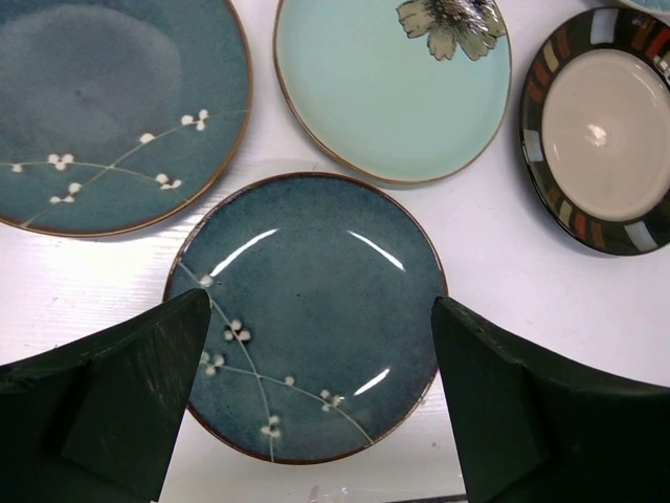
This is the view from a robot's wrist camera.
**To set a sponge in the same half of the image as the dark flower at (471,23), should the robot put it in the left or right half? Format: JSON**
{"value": "right"}

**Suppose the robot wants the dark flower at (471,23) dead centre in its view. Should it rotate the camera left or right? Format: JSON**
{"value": "right"}

